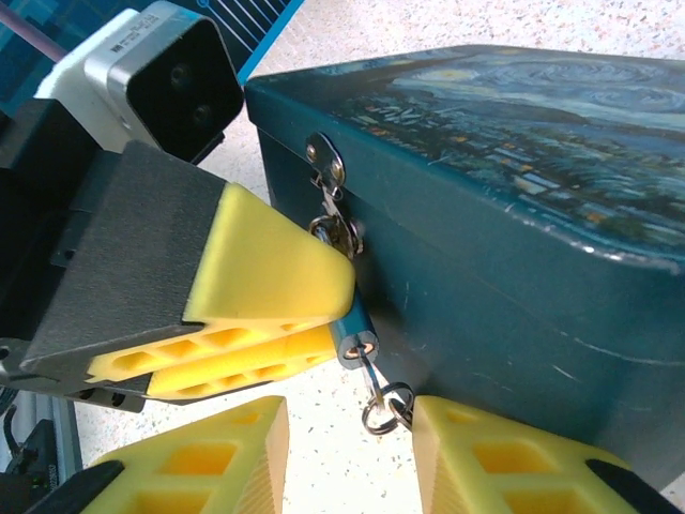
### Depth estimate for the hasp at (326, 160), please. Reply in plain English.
11 cm from the camera.

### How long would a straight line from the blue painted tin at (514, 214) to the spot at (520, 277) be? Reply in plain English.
1 cm or so.

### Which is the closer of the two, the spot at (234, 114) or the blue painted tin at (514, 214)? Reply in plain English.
The blue painted tin at (514, 214), I think.

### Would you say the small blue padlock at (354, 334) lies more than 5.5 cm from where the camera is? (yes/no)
Yes

